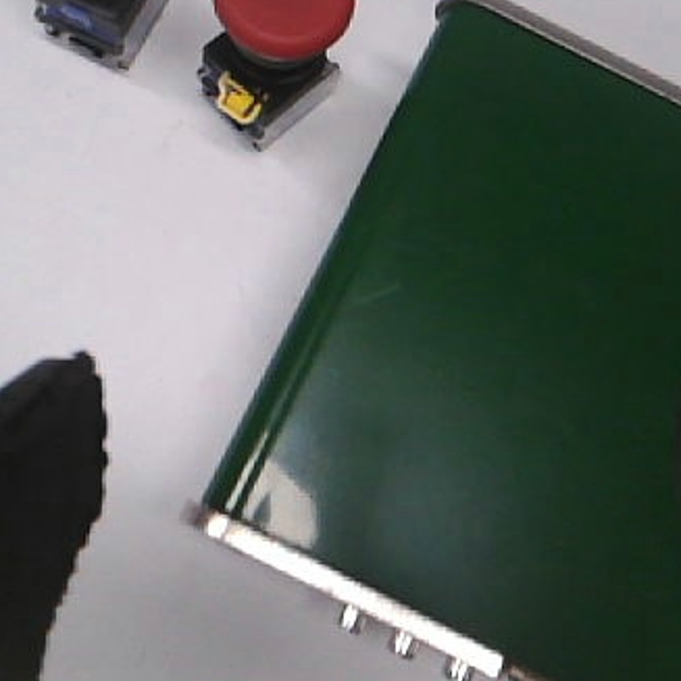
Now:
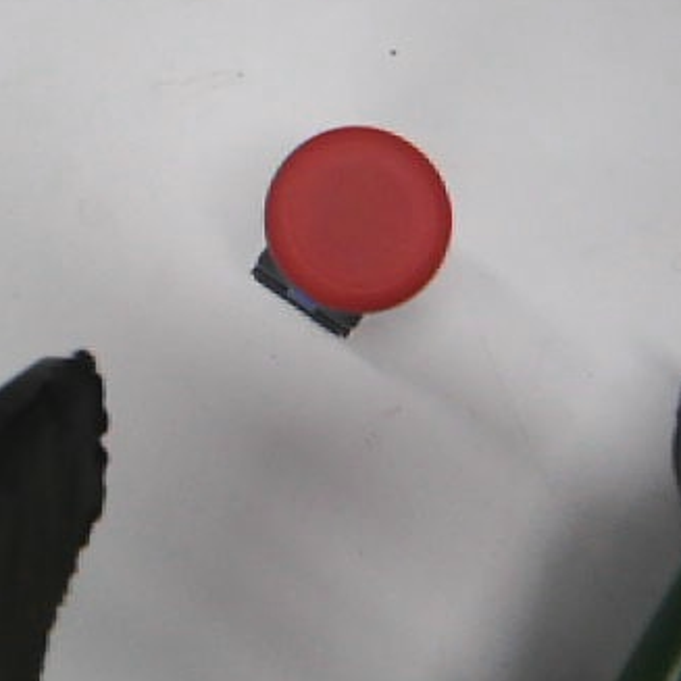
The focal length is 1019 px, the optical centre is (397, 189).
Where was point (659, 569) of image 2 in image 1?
hidden
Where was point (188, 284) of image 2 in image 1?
out of view
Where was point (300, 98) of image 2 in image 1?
out of view
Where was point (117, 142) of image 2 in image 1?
out of view
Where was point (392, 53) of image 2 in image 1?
out of view
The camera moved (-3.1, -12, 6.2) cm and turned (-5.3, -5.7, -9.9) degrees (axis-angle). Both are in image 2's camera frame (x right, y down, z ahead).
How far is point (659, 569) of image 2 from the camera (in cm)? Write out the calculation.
In image 1: hidden, so can't triangulate
Depth by eye ≈ 27.1 cm
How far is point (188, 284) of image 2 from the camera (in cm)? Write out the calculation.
In image 1: out of view, so can't triangulate
Depth by eye ≈ 27.1 cm
